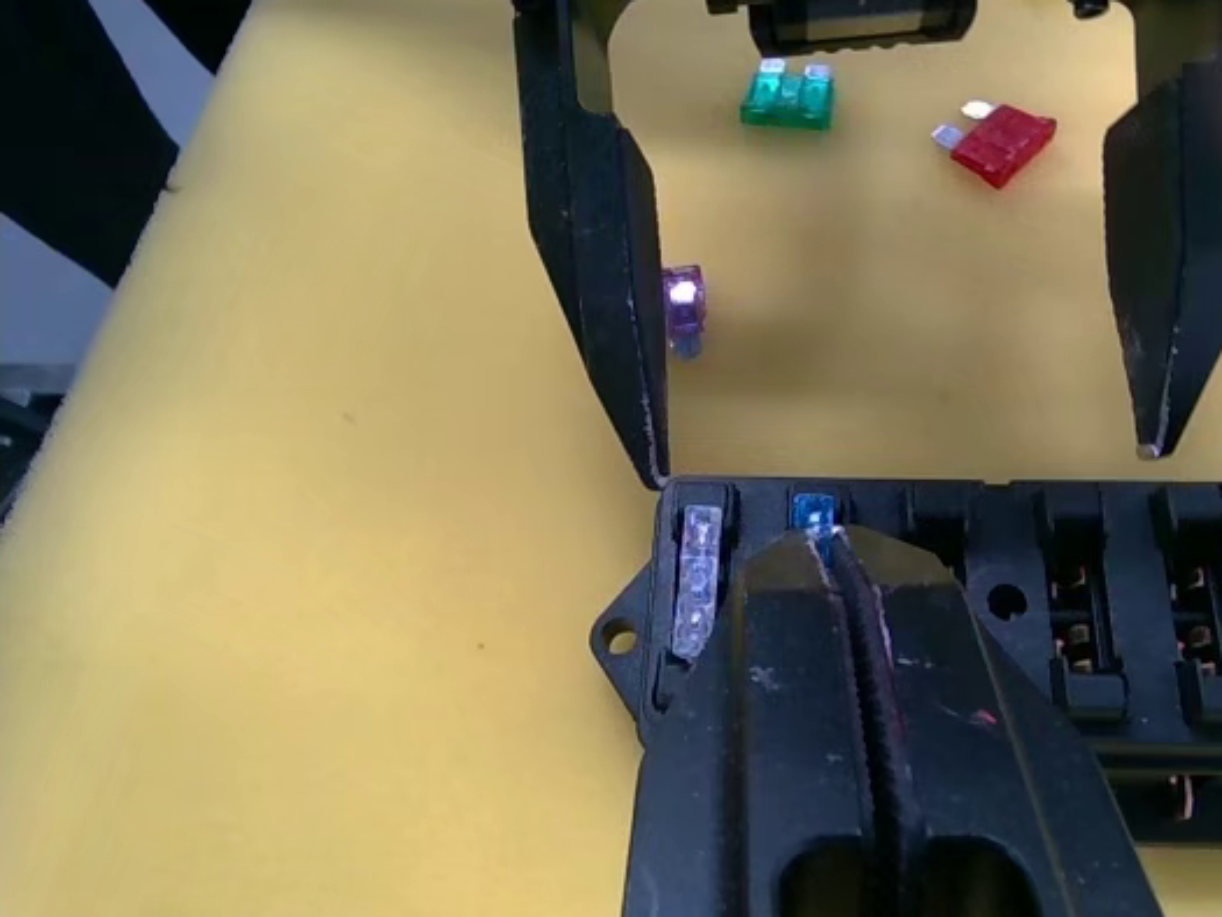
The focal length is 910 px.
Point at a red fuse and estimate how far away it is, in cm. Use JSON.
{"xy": [1002, 145], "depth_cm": 17.9}
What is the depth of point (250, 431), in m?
0.163
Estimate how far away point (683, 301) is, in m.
0.162
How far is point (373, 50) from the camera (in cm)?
20.5
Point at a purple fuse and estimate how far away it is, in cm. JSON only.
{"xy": [683, 306], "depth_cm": 16.2}
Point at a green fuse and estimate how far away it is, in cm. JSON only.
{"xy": [785, 96], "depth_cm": 18.8}
